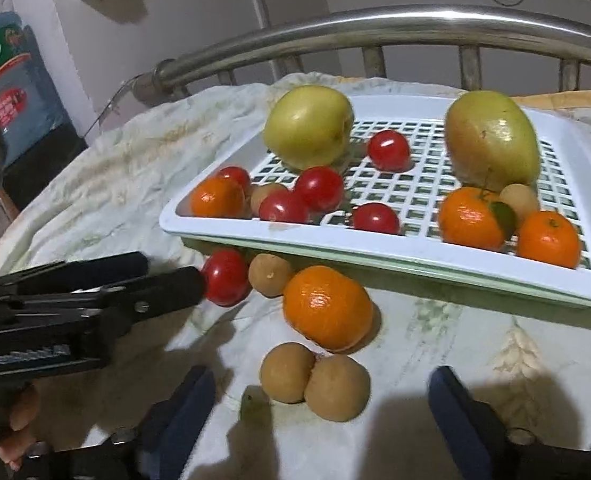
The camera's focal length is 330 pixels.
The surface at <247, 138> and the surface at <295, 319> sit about 21.8 cm from each other.
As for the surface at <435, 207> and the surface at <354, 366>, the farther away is the surface at <435, 207>.
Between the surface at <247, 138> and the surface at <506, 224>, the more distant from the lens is the surface at <247, 138>.
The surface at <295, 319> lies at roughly 13.8 cm from the camera.
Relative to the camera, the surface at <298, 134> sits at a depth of 23.1 cm.
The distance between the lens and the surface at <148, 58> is 66.0 cm.
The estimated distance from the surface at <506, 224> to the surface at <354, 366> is 10.1 cm.
